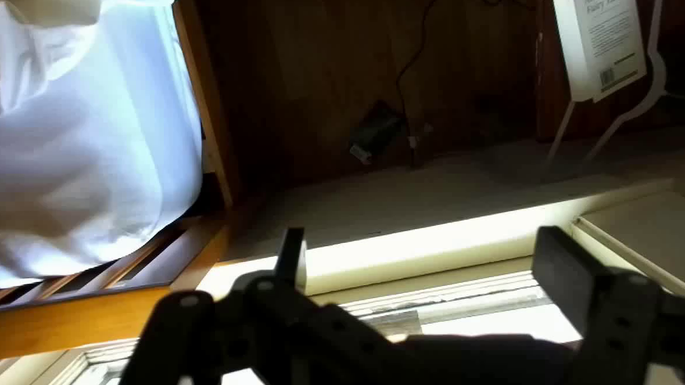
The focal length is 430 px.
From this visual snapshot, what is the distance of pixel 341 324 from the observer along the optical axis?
9.2 centimetres

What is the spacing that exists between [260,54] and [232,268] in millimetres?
784

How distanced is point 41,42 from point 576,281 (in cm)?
62.0

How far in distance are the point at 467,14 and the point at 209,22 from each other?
2.447 feet

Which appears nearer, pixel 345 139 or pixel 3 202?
pixel 3 202

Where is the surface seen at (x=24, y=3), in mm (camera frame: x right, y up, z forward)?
(-383, 227, 512)

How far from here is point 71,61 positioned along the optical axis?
544 millimetres

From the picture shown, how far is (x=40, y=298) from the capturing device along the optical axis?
0.611 metres

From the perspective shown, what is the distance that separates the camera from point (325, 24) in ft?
4.032

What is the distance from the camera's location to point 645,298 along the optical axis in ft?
0.357

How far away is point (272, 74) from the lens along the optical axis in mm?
1285

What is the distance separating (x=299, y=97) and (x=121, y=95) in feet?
2.432

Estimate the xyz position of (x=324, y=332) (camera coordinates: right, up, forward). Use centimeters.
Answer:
(-0.4, -2.9, 8.9)

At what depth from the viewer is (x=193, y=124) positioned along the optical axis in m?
0.803

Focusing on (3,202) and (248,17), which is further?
(248,17)

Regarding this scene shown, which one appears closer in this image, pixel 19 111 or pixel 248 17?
pixel 19 111

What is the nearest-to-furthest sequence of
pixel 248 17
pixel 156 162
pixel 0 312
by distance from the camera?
pixel 0 312 → pixel 156 162 → pixel 248 17

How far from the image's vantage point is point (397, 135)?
1313 mm

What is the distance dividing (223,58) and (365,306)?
3.000ft

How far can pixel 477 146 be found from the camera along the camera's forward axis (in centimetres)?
131.3

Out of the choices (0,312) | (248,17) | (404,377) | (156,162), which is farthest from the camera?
(248,17)

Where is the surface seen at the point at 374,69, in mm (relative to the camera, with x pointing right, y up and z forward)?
(95, 364, 1263)

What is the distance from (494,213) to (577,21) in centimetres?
36.1
